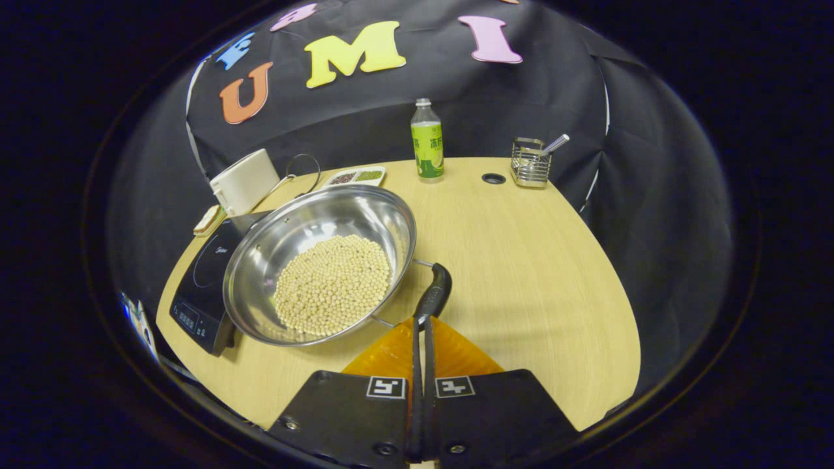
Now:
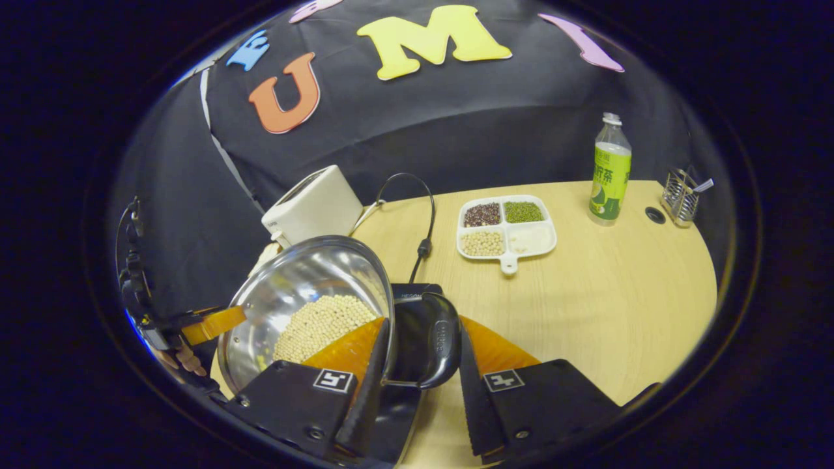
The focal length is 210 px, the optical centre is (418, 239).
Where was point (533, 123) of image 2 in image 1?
[410, 116]
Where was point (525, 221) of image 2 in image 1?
[365, 180]
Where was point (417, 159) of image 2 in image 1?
[322, 146]
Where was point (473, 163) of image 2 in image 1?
[361, 148]
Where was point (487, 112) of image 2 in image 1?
[374, 110]
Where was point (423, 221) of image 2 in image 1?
[309, 186]
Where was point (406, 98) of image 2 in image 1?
[320, 101]
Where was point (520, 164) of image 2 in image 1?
[398, 148]
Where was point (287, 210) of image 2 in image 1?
[229, 174]
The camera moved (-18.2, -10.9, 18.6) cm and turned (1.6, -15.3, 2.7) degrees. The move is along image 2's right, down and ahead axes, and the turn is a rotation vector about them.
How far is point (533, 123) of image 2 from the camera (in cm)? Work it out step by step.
Same point in image 1: (410, 116)
Lens distortion: too large to triangulate
Depth ≈ 39.5 cm
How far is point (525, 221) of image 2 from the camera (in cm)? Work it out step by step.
Same point in image 1: (365, 180)
Lens distortion: too large to triangulate
Depth ≈ 31.9 cm
